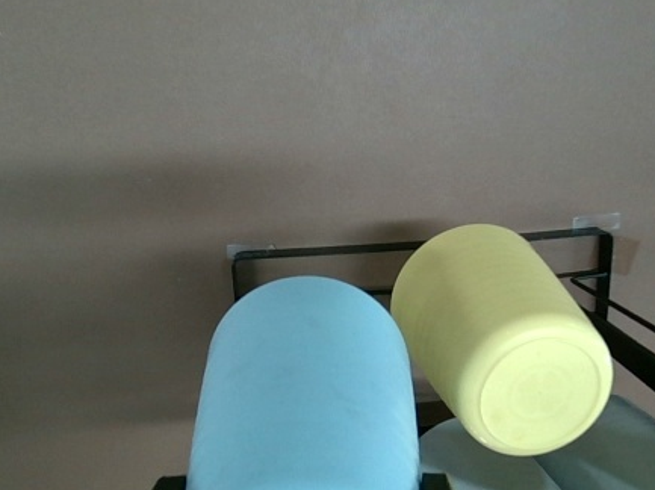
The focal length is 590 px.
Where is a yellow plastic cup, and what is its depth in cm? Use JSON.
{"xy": [499, 339], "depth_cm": 19.7}
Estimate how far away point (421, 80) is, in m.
0.326
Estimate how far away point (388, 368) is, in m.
0.154
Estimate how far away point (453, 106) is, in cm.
33.2
